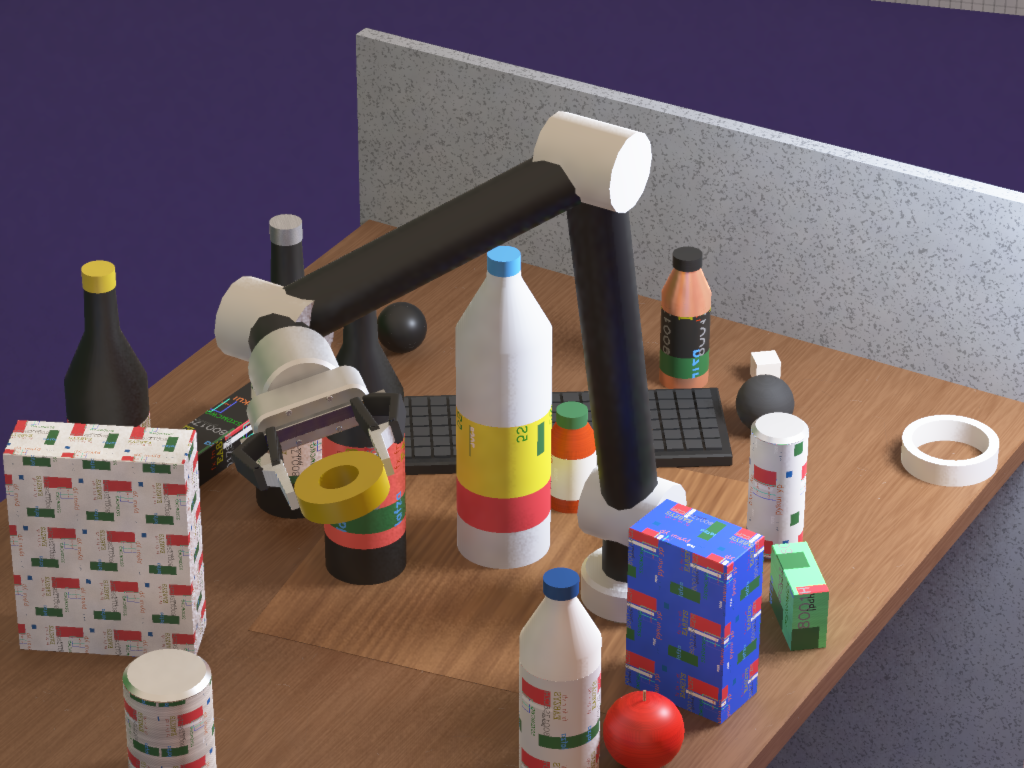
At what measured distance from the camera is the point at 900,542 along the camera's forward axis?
3.19 m

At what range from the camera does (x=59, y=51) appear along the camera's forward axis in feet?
18.69

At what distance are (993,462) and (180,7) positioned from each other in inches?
112.64

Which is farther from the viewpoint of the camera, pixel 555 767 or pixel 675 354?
pixel 675 354

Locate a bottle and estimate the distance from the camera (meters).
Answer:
[685, 323], 3.388 meters

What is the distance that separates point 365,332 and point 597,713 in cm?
42.0

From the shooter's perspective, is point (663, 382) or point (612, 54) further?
point (612, 54)

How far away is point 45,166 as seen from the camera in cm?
533.3

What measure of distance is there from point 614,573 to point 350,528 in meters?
0.25

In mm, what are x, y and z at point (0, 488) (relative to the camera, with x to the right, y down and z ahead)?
(-686, 140, 4525)

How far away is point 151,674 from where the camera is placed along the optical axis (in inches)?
111.01

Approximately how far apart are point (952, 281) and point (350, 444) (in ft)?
2.29

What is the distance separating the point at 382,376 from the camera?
9.960ft

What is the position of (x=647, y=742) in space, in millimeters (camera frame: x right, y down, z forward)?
(114, 303, 2850)

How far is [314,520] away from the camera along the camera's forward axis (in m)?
2.56

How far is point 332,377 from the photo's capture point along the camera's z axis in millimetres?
2689

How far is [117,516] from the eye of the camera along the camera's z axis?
2.95 meters

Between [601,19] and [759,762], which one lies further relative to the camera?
[601,19]
